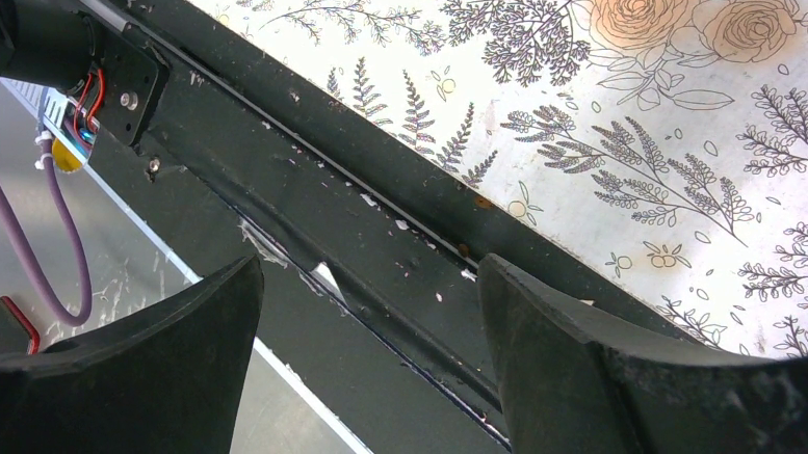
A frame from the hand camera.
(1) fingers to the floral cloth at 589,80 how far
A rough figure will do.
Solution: approximately 14 centimetres
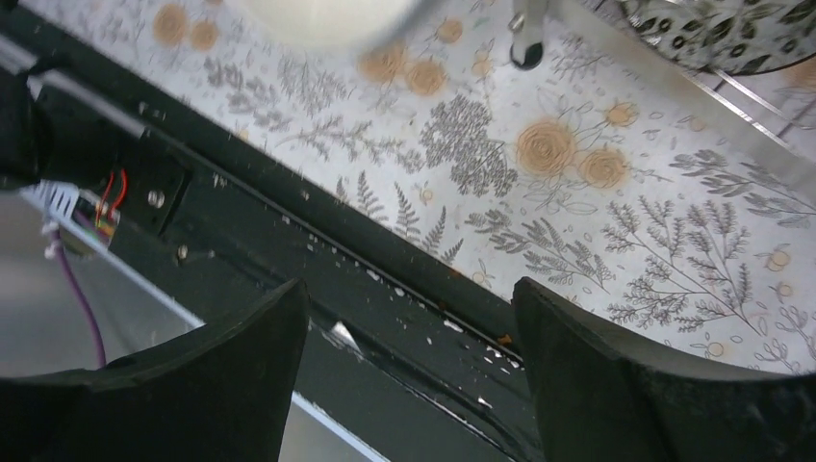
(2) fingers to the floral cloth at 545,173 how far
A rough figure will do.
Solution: approximately 19 centimetres
